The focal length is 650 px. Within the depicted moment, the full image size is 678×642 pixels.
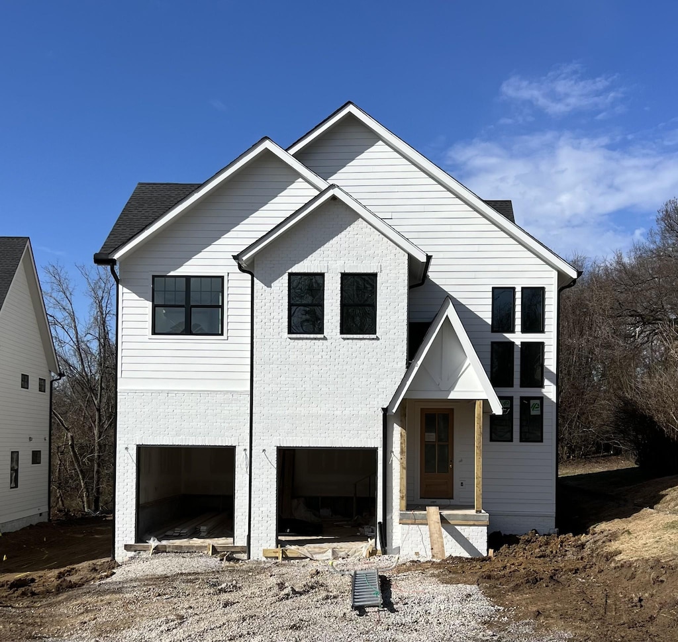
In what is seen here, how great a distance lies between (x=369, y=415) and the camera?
1464 cm

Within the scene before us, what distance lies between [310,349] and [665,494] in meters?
10.0

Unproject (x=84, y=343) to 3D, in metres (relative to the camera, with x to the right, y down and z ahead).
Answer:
(-13.00, 1.17, 33.25)

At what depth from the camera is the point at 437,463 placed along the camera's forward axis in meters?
16.0

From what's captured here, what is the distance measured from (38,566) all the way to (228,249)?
30.2 ft

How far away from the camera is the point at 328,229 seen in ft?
48.6

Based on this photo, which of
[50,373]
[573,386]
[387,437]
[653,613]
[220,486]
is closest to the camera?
[653,613]

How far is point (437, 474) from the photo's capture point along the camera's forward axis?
1598 centimetres

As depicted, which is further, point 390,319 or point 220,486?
point 220,486

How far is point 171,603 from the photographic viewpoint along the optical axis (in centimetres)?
1085

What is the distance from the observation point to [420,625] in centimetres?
930

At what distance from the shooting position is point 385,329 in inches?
578

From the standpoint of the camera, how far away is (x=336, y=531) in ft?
54.2

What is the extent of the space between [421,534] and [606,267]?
2981 centimetres

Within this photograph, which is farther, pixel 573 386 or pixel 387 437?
pixel 573 386

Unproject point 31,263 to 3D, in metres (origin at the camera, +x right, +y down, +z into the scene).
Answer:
(-11.26, -2.10, 23.84)

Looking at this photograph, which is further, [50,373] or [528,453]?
[50,373]

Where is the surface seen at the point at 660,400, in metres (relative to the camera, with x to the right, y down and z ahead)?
(10.28, 2.55, 20.81)

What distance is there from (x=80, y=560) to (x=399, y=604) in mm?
9753

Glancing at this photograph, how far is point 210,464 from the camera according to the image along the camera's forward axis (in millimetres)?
19719

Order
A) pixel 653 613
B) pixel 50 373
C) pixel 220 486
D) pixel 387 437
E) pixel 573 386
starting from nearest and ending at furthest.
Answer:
pixel 653 613
pixel 387 437
pixel 220 486
pixel 50 373
pixel 573 386

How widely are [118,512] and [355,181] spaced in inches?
398

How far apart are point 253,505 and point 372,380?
3.90m
